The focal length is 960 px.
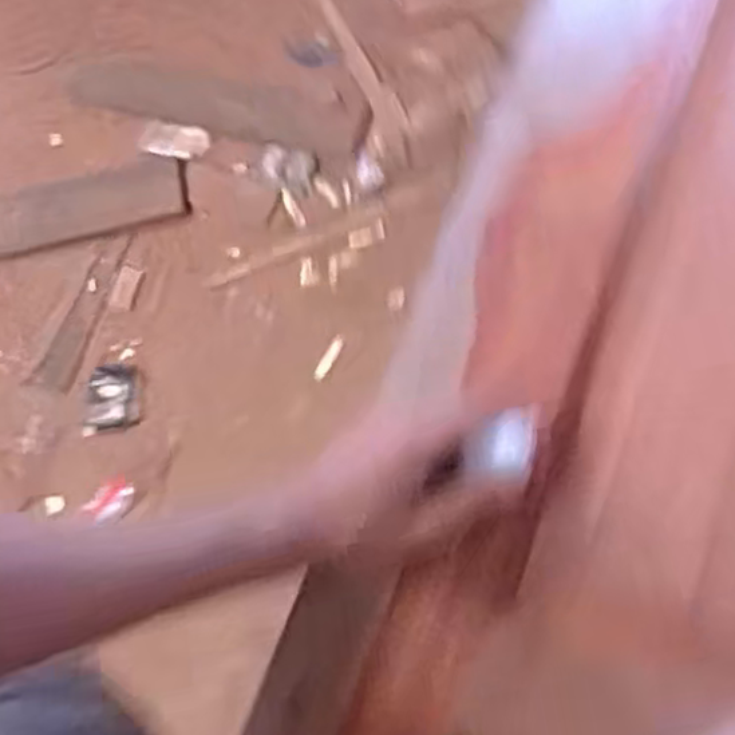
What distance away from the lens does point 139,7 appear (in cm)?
189.5

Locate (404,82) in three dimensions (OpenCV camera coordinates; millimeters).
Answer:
(68, -518, 1695)

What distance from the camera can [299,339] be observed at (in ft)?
5.28

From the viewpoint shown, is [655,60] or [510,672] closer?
[510,672]

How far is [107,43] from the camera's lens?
1880 mm

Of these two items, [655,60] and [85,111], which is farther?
[85,111]

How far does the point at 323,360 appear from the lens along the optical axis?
62.99 inches

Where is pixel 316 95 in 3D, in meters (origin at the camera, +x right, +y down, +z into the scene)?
(-0.094, -0.502, 1.735)

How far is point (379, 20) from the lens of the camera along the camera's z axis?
176.1 cm

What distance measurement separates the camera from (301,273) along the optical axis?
1626 mm

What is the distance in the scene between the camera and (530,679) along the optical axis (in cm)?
52.7

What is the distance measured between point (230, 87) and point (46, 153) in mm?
362

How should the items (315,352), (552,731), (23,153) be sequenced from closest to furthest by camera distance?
(552,731) → (315,352) → (23,153)

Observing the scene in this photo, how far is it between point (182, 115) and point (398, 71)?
40.5 cm

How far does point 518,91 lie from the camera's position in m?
0.62

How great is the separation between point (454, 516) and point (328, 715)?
0.13 meters

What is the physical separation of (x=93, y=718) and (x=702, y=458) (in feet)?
1.78

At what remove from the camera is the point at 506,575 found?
1.816ft

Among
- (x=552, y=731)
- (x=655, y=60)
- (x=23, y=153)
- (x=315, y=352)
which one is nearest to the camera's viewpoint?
(x=552, y=731)

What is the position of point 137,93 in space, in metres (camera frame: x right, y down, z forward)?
(-0.435, -0.521, 1.801)

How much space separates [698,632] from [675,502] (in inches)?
2.73

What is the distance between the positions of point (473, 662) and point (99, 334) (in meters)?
1.26

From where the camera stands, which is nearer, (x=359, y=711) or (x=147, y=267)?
(x=359, y=711)
